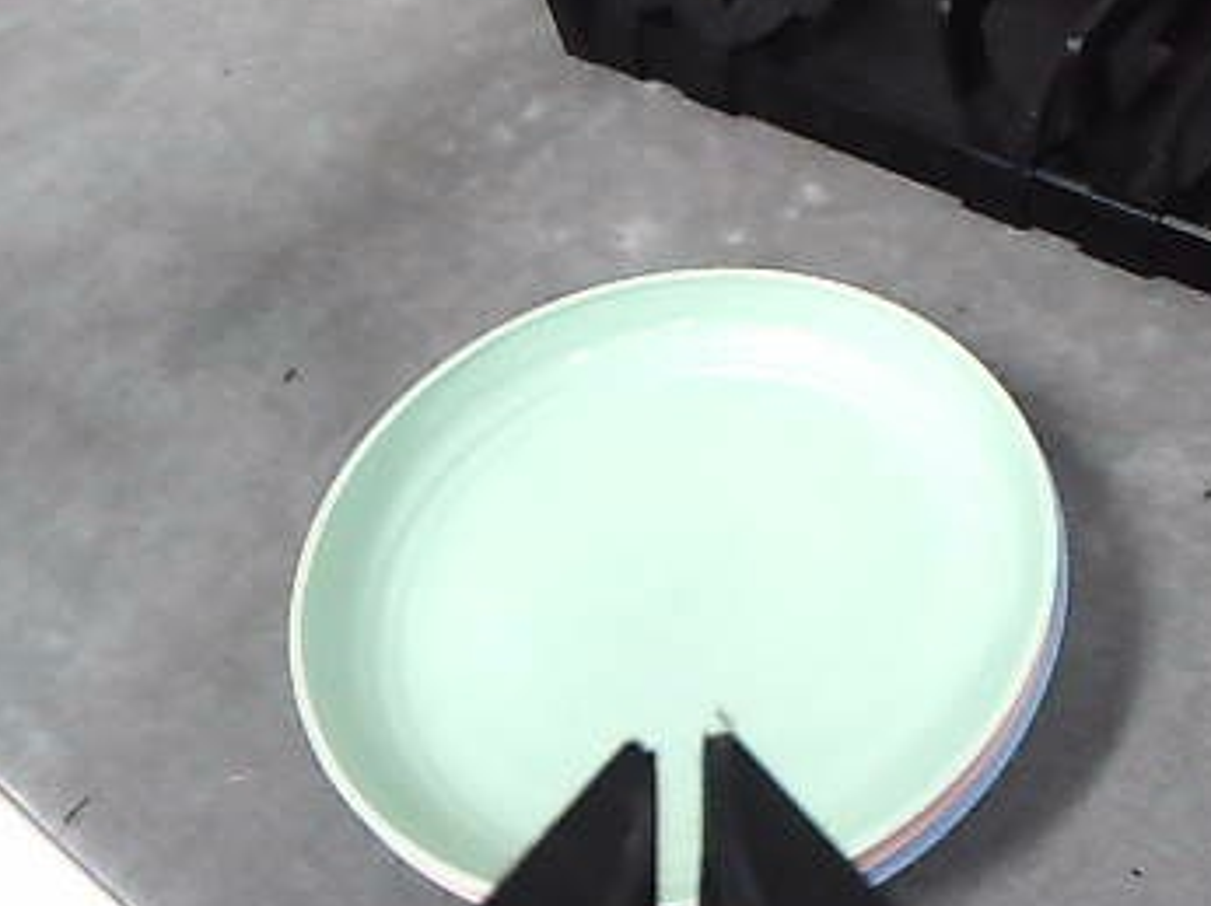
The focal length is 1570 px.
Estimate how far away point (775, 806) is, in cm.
10.8
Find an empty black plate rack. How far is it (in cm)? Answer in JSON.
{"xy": [1174, 75], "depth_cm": 49.3}
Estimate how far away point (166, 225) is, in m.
0.603
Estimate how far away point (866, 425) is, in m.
0.454
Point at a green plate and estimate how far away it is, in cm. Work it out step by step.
Location: (680, 575)
Edges: (301, 727), (1052, 481)
Size in pixels = √((1052 − 301)² + (727 − 481)²) = 790 px
True size ≈ 20.5 cm
Distance from the camera = focal length × true size / size in pixels = 1570 × 20.5 / 790 = 40.7 cm
